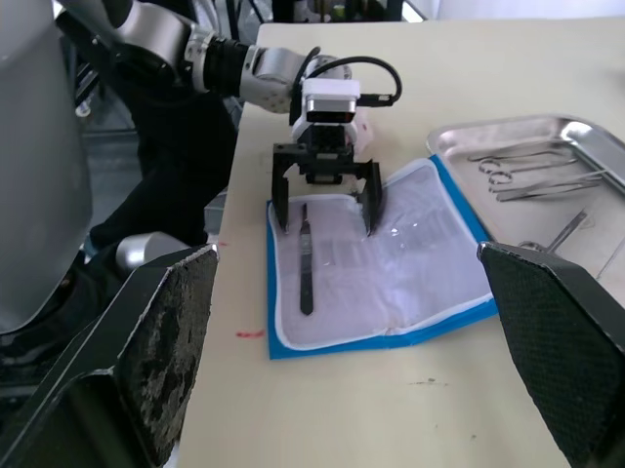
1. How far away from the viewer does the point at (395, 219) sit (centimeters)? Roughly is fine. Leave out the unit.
34
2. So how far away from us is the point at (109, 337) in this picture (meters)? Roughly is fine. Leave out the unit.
0.06
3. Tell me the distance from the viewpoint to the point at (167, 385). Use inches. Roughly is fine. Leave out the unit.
3
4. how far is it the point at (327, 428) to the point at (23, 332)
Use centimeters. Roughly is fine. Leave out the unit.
30
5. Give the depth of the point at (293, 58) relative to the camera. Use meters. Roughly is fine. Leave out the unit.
0.39
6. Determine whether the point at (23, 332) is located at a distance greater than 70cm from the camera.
no
